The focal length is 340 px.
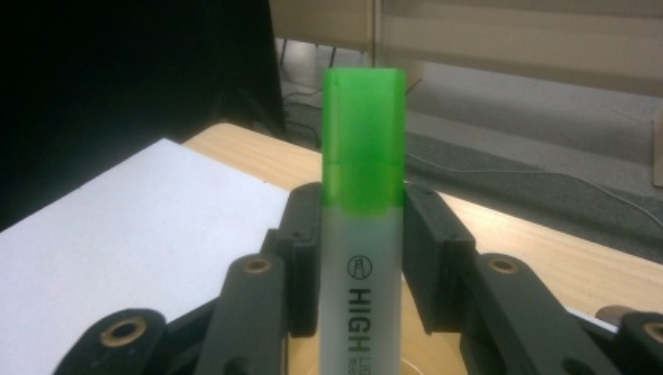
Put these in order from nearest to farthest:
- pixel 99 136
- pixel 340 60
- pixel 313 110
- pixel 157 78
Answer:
pixel 99 136 → pixel 157 78 → pixel 313 110 → pixel 340 60

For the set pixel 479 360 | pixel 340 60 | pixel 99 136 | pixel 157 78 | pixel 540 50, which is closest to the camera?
pixel 479 360

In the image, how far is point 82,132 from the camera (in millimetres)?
897

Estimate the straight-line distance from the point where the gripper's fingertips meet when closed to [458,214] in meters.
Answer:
0.274

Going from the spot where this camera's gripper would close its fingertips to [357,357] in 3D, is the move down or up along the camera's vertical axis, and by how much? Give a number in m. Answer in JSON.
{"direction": "down", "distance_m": 0.033}

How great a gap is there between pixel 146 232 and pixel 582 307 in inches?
15.72

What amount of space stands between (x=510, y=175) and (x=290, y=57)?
69.96 inches

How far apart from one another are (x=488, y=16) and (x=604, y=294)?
4.153 ft

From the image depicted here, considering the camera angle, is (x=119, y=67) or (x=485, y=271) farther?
(x=119, y=67)

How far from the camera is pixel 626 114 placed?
5.352ft

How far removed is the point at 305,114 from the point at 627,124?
1554 millimetres

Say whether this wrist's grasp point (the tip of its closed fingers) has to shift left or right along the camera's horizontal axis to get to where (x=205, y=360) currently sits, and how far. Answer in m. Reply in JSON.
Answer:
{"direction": "left", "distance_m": 0.027}

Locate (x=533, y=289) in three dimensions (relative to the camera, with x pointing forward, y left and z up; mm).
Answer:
(63, -38, -19)

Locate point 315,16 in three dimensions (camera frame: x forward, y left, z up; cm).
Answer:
(165.7, 7.5, 84.6)

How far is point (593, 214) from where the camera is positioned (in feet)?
3.897

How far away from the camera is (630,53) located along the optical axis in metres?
1.093

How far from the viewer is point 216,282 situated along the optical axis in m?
0.291

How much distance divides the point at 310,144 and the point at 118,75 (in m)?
0.867

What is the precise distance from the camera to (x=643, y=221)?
45.26 inches

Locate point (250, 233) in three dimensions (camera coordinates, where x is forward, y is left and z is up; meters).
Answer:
(0.330, 0.077, -0.044)

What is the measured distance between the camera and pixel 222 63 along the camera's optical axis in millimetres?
1277

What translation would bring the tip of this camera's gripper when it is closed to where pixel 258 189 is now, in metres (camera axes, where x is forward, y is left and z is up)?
(0.268, 0.089, 0.007)

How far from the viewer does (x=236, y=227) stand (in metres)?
0.338

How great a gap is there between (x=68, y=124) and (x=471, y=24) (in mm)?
1369

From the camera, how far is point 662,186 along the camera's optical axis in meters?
1.248

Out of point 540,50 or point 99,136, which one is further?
point 540,50

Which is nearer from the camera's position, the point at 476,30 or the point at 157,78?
the point at 157,78
